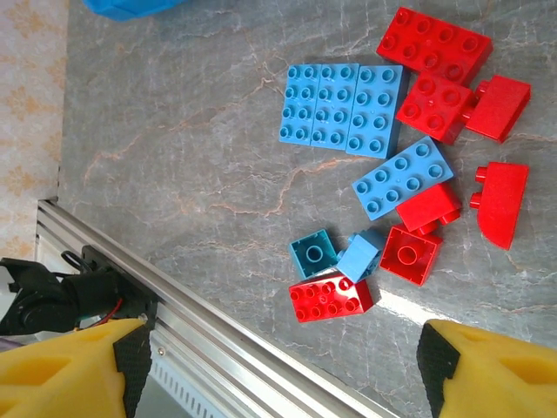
From where the picture was taken, the wide blue plate at column 342, row 106 is about 25.6 centimeters away.
Between the spot at pixel column 232, row 280 and the spot at pixel column 469, row 193, the greater distance from the camera belongs to the spot at pixel column 232, row 280.
The z-distance from the camera to the table at column 174, row 157 is 40.9 centimeters.
In this photo, of the spot at pixel column 502, row 61 and the spot at pixel column 240, row 285, the one closer to the camera is the spot at pixel column 502, row 61.
Looking through the camera, the spot at pixel column 520, row 45 is about 20.5 centimeters away.
The spot at pixel column 327, row 19 appears at a camera distance of 27.9 centimeters.
